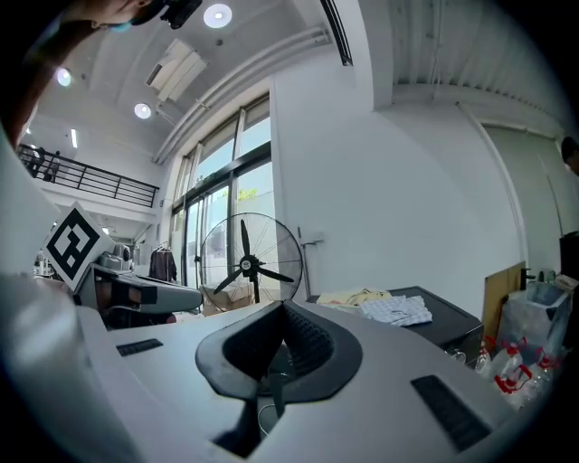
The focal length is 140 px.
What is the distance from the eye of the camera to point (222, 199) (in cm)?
217.3

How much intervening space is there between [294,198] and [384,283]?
0.973m

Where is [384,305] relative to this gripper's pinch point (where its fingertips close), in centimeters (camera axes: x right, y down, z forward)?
(34.3, 19.6, 27.7)

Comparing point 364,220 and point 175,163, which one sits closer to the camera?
point 364,220

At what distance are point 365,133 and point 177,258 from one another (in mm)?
3942

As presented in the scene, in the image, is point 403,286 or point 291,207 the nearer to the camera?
point 403,286

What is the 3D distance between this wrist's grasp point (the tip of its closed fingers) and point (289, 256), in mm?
895

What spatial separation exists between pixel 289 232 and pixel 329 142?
925mm

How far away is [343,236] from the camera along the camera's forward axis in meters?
0.965

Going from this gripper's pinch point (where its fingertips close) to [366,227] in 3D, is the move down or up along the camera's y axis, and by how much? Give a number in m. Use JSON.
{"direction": "up", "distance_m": 0.095}

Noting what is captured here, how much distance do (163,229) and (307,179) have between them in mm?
3861

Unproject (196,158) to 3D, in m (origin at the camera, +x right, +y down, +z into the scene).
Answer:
(-2.341, -1.942, 2.923)

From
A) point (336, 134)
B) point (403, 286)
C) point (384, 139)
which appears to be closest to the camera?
point (403, 286)

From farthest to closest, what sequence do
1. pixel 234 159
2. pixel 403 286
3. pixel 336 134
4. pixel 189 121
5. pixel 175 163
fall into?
pixel 175 163 > pixel 189 121 > pixel 234 159 > pixel 336 134 > pixel 403 286

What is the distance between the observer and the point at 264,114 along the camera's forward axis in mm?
2076

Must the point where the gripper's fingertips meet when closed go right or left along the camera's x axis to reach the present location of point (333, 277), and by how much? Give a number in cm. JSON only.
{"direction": "right", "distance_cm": 35.0}

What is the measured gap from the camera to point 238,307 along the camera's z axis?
1185mm

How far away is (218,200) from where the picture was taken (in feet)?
7.286

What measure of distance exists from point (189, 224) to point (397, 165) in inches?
136.63

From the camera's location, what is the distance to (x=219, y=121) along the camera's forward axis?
8.564ft

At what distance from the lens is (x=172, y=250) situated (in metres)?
2.870

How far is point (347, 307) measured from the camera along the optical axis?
33.3 centimetres

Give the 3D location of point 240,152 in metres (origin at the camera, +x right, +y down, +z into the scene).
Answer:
(-0.821, -1.426, 2.137)

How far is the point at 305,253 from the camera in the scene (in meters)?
1.079

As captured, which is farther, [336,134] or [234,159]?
[234,159]

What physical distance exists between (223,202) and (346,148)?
76.97 inches

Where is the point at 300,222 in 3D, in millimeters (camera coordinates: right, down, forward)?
(116, -94, 1132)
